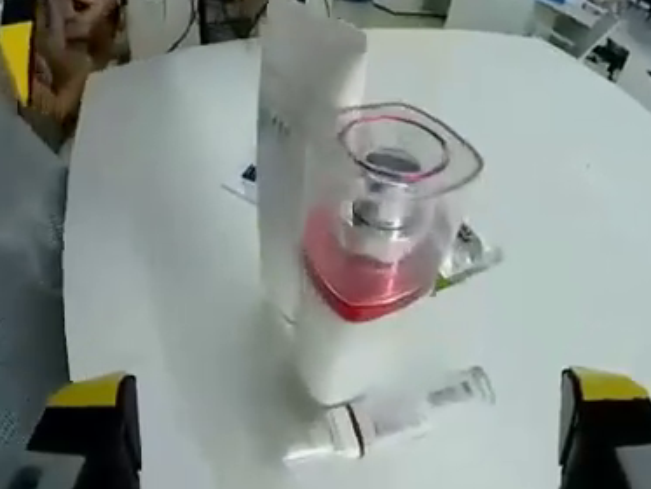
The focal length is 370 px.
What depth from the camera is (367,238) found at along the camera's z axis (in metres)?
0.098

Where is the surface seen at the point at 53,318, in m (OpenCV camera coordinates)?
(-0.204, 0.060, 0.217)

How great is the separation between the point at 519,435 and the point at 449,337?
84mm

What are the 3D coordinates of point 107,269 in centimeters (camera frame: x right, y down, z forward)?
(-16.4, 2.2, 24.3)

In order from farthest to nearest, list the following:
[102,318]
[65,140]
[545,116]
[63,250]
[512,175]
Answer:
1. [65,140]
2. [545,116]
3. [512,175]
4. [63,250]
5. [102,318]

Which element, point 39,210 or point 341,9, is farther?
point 341,9

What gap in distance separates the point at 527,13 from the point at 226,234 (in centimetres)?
266.0

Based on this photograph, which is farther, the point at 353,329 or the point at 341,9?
the point at 341,9

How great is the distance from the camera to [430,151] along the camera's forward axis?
86 mm

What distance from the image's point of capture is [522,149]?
39.4 centimetres

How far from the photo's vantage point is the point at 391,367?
21.7 centimetres

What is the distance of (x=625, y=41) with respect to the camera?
4.869ft

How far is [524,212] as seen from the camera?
31.9cm

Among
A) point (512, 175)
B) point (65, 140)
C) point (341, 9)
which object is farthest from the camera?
point (341, 9)

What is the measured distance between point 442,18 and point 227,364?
399.3cm

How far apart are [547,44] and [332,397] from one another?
43.42 inches

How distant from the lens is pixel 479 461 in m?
0.177

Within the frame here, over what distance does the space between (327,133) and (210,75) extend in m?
0.429

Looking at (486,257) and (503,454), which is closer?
(503,454)

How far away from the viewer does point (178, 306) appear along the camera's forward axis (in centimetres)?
23.2

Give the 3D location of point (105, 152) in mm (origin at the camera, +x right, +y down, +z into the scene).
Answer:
(-233, -91, 330)

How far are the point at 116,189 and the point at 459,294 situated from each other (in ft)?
1.003

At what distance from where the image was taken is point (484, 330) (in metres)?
0.236
